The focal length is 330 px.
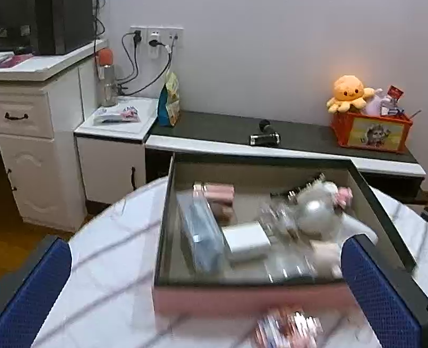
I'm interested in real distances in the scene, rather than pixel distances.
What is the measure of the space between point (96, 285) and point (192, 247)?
11.5 cm

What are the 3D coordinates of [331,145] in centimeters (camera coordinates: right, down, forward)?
(49.4, -11.0, 131.0)

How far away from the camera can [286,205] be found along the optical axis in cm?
44.5

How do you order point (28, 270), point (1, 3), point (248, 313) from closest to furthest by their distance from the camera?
point (28, 270) → point (248, 313) → point (1, 3)

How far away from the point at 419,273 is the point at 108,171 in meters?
1.190

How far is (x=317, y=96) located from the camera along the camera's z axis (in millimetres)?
1424

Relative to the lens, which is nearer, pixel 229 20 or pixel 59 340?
pixel 59 340

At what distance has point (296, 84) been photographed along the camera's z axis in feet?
4.618

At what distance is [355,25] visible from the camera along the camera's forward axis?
1.233 meters

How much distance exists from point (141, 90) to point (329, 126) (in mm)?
914

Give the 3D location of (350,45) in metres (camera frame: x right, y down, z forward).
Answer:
(0.614, -0.557, 1.283)

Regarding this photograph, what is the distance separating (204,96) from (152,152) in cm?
41.2

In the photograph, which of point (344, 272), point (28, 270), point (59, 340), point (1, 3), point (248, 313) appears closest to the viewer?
point (28, 270)

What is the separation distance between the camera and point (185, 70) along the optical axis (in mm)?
1425

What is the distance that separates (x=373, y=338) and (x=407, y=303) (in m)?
0.282

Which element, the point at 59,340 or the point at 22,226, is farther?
the point at 22,226

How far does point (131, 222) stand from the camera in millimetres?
420

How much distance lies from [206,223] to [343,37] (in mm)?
1272

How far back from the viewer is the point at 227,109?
1.502 meters

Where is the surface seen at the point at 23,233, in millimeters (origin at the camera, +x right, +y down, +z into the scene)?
(-846, 288, 1272)

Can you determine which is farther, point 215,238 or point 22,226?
point 22,226

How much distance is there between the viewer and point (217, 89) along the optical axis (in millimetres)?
1458

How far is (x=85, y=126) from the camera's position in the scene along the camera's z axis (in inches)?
48.97
